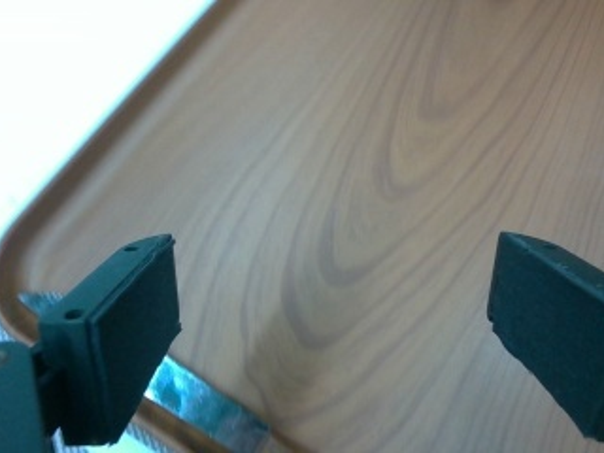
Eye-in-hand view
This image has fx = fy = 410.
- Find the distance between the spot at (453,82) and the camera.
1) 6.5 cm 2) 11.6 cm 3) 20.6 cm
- 3
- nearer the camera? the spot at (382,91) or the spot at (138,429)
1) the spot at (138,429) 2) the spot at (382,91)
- 1
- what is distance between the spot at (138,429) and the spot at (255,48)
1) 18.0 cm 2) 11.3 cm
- 1
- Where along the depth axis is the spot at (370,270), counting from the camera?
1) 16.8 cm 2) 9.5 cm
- 1
